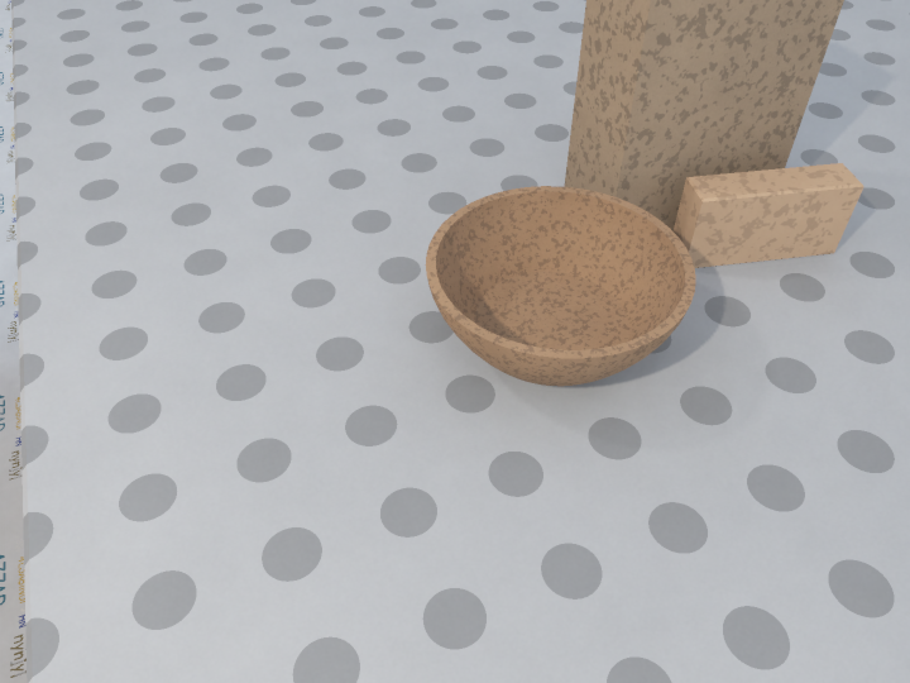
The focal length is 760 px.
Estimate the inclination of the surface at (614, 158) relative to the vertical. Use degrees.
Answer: 0
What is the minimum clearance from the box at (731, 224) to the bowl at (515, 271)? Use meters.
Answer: 0.020
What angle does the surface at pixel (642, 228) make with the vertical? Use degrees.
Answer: 12
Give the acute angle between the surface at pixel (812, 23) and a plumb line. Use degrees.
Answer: 0
